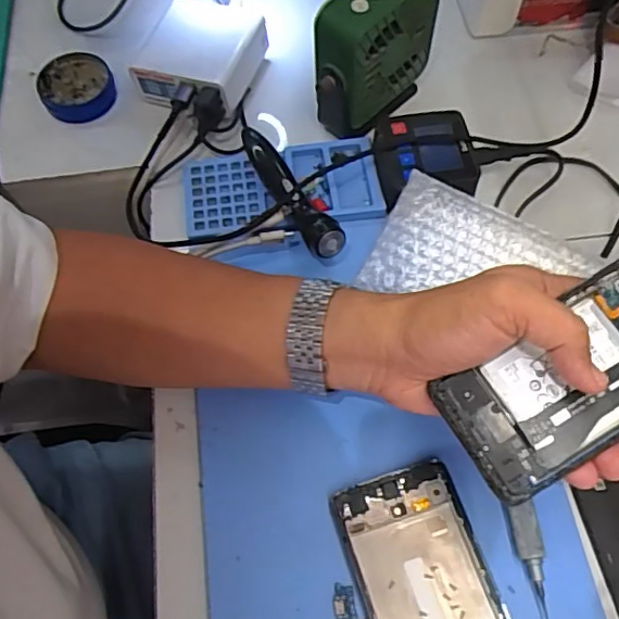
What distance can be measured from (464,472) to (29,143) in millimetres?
428

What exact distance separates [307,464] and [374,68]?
28.3cm

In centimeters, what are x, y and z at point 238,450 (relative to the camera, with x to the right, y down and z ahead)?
(-4.5, 8.9, 38.4)

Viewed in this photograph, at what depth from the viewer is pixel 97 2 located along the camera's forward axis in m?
0.587

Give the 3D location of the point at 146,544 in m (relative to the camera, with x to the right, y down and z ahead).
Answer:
(-0.144, 0.208, 0.535)

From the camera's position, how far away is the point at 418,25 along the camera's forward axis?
0.447 m

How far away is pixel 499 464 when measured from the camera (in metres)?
0.301

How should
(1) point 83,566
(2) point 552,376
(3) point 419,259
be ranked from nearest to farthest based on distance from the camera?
1. (2) point 552,376
2. (3) point 419,259
3. (1) point 83,566

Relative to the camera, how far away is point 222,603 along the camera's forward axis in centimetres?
34.8

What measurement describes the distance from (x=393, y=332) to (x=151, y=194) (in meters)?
0.265

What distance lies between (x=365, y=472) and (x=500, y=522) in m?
0.085

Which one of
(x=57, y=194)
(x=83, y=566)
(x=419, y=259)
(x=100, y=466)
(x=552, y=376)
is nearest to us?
(x=552, y=376)

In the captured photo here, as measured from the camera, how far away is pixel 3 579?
343mm

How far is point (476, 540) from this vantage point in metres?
0.357

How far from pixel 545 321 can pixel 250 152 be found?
0.278 metres

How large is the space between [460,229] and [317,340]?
5.87 inches

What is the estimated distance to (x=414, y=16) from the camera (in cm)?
43.4

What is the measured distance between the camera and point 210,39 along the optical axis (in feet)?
1.708

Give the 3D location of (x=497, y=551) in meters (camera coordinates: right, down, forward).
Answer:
(0.111, 0.142, 0.356)

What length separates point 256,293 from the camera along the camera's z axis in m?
0.345

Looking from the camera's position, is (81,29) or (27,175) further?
(81,29)
